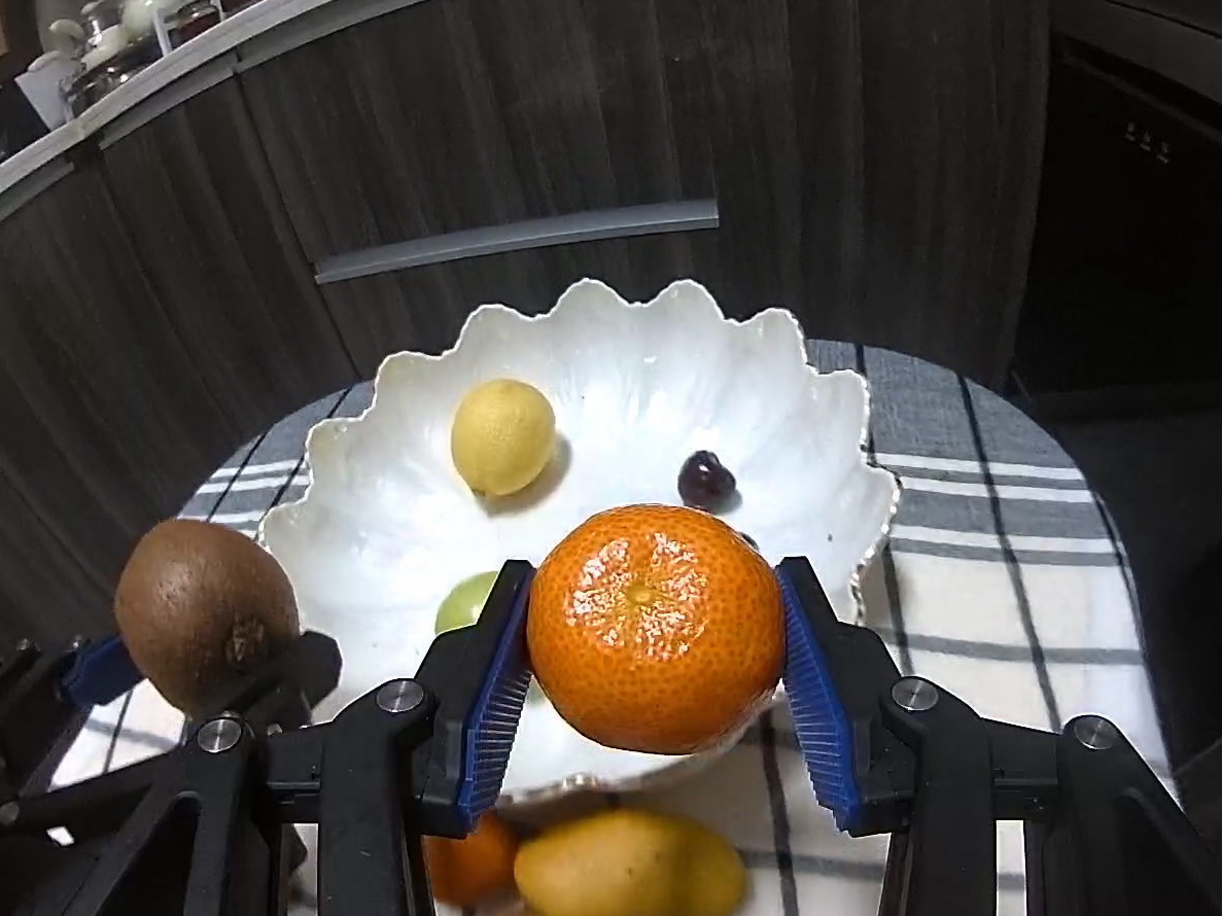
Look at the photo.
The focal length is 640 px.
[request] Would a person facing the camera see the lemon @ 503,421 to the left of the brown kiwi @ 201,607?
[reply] yes
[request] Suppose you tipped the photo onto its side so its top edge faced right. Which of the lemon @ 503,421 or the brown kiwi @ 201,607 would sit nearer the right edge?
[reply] the lemon
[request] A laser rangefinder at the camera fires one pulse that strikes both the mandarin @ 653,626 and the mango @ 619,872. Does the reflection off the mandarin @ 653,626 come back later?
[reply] no
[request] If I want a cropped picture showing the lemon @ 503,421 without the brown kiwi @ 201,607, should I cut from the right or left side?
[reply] left
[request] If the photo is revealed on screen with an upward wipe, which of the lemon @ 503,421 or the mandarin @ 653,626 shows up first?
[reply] the mandarin
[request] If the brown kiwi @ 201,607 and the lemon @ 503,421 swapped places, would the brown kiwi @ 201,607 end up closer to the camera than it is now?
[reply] no
